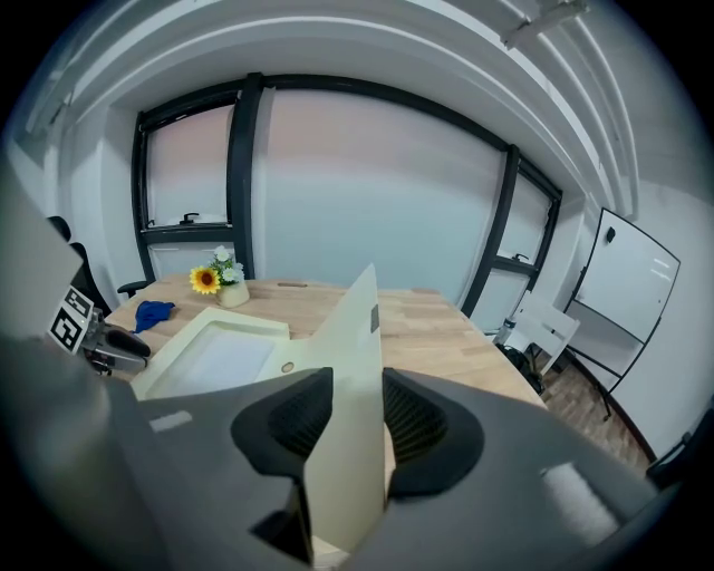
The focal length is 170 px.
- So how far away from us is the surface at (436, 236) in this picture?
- 101.7 centimetres
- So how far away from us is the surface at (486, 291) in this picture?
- 126.8 centimetres
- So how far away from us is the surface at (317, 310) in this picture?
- 52.1 centimetres
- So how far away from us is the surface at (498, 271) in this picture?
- 118.5 centimetres
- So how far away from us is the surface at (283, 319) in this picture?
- 45.9 centimetres
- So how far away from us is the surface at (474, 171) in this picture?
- 83.5 centimetres
